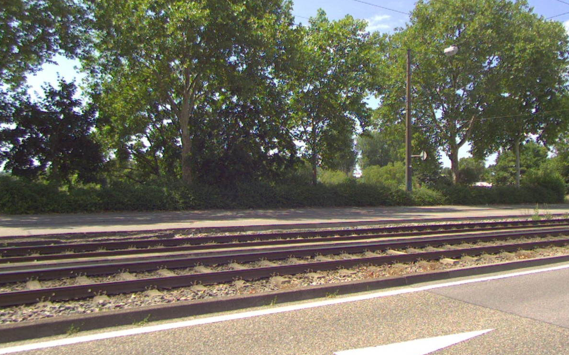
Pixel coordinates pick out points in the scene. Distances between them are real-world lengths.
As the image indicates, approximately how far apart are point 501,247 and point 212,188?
17.9m

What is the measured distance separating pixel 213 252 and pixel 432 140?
38153 mm

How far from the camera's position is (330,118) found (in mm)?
30596

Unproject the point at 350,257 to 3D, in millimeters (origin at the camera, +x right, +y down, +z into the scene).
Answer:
(1157, 1370, 8385)

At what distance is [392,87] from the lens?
38.8 m

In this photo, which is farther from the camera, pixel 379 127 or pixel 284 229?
pixel 379 127

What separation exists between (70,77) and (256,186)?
38.6 ft

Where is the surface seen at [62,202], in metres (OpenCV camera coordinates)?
(-10.31, 1.10, 21.33)

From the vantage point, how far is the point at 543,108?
137ft

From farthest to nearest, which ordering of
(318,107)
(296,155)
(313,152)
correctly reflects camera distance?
(296,155)
(313,152)
(318,107)

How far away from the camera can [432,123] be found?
38.9 m

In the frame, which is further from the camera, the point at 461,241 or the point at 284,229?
the point at 284,229

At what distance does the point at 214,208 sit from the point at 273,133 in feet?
40.7

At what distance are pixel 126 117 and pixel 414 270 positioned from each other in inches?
950

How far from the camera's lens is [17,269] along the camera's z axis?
6.77 meters

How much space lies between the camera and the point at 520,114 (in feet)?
129

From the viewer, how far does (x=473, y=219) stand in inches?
699

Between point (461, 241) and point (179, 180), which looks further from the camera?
point (179, 180)

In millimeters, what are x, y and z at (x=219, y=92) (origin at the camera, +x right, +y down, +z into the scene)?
(-5468, -6871, 39313)

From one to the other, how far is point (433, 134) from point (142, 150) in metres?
24.0

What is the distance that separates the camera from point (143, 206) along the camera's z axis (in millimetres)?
23601

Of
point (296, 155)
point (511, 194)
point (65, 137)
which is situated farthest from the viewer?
point (511, 194)

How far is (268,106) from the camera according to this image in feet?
105
